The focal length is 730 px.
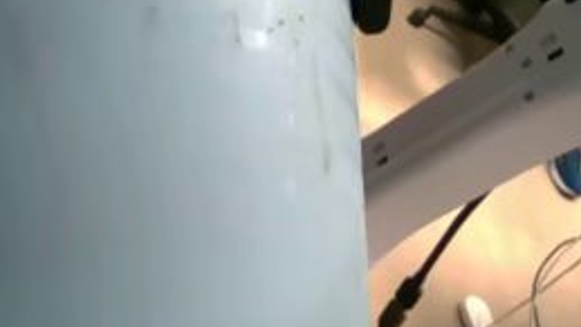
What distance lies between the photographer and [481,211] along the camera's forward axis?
2297 millimetres

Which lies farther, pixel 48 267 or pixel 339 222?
pixel 339 222

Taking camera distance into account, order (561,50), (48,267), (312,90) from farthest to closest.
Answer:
1. (561,50)
2. (312,90)
3. (48,267)

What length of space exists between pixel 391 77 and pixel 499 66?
2.117 metres

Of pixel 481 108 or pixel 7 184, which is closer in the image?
pixel 7 184

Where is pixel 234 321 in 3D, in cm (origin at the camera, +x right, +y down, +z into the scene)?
(-0.5, 1.3, 6.0)

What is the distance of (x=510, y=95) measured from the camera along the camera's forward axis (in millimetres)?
365

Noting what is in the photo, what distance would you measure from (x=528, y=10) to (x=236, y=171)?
2.697 meters

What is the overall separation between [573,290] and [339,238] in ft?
7.561

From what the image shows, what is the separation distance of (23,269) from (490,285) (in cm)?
215.7

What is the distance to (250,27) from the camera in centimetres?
6.9

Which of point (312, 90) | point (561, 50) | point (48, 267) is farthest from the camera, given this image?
point (561, 50)

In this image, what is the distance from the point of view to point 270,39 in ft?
0.231

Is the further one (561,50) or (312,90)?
(561,50)

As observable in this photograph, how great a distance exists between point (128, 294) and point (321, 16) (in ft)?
0.125

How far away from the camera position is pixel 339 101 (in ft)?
0.265

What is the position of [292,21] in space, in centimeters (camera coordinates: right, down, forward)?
(0.0, -1.4, 7.4)

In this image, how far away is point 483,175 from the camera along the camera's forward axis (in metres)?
0.397

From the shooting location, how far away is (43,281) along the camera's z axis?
5.4 cm

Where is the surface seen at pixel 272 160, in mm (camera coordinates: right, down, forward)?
(-2, 0, 67)

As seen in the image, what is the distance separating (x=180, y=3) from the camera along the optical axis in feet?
0.210

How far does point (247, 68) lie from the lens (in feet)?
0.220
